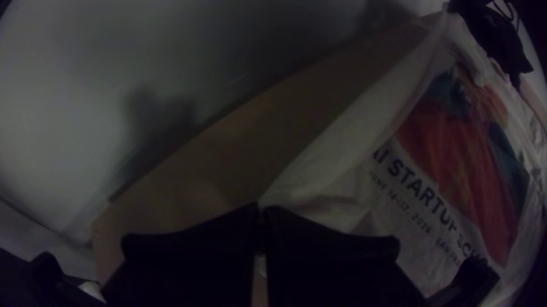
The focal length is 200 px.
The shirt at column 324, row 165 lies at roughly 5.5 inches from the camera.
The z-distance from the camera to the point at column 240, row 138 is 9.7 inches.
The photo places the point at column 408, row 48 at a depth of 9.7 inches.
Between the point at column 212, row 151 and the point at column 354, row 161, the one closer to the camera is the point at column 354, row 161.
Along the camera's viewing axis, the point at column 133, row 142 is 13.9 inches out.
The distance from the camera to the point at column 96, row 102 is 9.9 inches.
